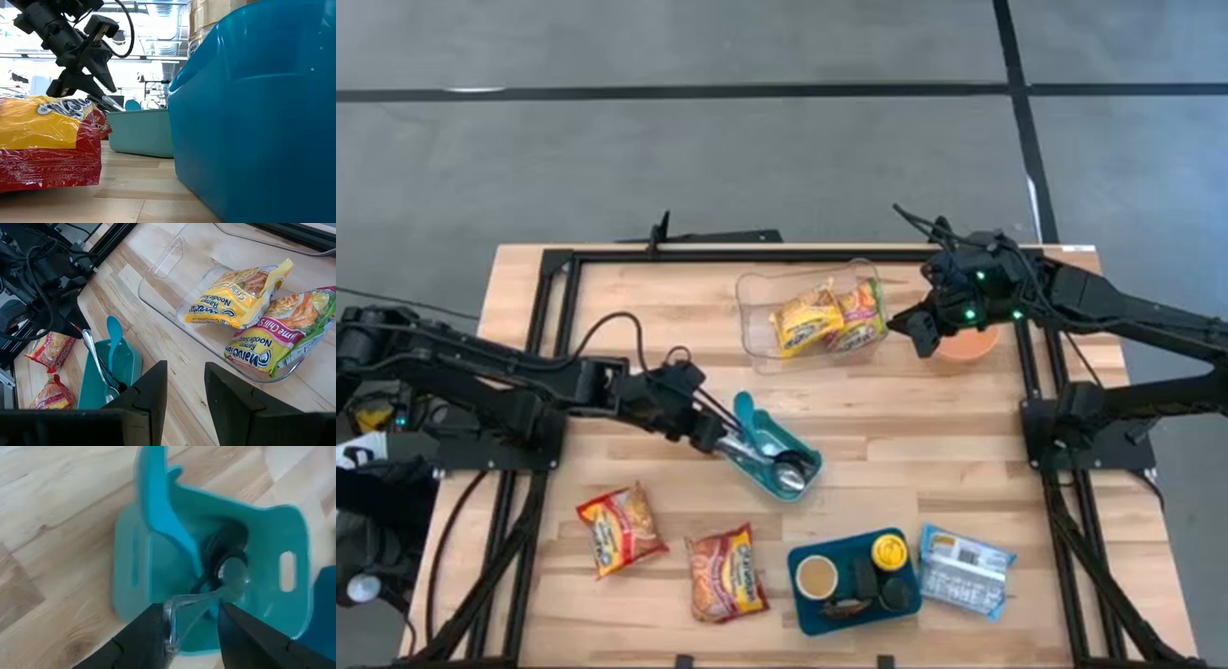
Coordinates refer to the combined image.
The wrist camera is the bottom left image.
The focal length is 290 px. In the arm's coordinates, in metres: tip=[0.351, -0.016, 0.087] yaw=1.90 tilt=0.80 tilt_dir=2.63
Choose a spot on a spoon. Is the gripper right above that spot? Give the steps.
Spoon: at (225, 577)
Spot straight below the gripper: (95, 613)
Error right in the image ≈ 0.096 m
Error up in the image ≈ 0.028 m
Image right, in the arm's axes = (cos(yaw), sin(yaw)) = (cos(1.90), sin(1.90)) = (-0.323, 0.946)
Image up, in the arm's axes = (-sin(yaw), cos(yaw)) = (-0.946, -0.323)
Move = error right × image right + error up × image up = 0.096 × (-0.323, 0.946) + 0.028 × (-0.946, -0.323) = (-0.057, 0.082) m
Target = tip + move = (0.351, -0.016) + (-0.057, 0.082) = (0.294, 0.066) m
Length of the move = √((-0.057)² + 0.082²) = 0.100 m
Lined up (within 0.02 m)? 0.100 ≥ 0.02, so no
